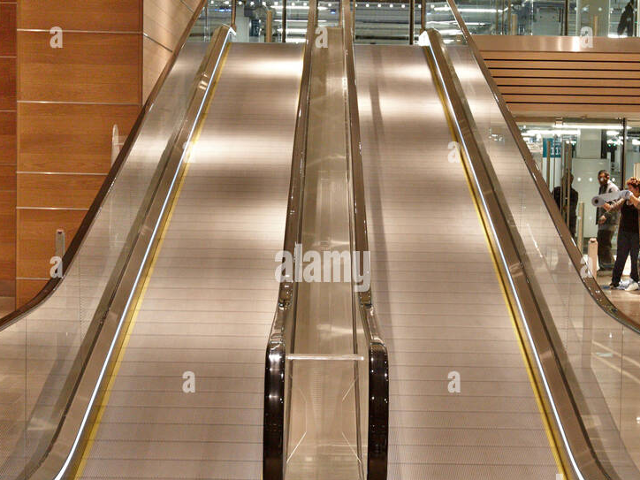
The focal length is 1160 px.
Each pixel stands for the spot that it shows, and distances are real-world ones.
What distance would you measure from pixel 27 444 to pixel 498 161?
18.0 feet

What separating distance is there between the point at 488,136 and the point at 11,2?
24.1 ft

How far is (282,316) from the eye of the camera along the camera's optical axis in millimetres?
5874

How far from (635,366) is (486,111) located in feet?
18.1

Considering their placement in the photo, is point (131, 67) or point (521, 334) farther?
point (131, 67)

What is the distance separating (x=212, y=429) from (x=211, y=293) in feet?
6.41

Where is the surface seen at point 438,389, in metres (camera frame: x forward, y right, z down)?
(7.59, 0.79, 0.99)

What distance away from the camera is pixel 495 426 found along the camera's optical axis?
717cm

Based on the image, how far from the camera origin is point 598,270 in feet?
66.6

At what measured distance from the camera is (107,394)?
295 inches

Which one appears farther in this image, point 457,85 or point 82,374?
point 457,85

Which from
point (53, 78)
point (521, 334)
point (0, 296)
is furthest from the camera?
point (0, 296)

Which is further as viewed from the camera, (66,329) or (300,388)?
(66,329)

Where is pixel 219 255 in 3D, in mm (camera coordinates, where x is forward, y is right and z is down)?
(9511, -824, 132)

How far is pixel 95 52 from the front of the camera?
11100 millimetres

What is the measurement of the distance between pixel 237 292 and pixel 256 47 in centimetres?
727

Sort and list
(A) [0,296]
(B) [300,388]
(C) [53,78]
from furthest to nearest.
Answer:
(A) [0,296] → (C) [53,78] → (B) [300,388]

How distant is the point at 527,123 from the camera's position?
824 inches

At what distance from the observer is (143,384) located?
763cm

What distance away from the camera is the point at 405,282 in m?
9.07

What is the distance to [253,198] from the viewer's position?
418 inches

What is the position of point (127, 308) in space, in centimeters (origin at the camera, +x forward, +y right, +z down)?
(862, -144, 51)

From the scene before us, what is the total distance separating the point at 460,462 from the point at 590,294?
4.11 ft
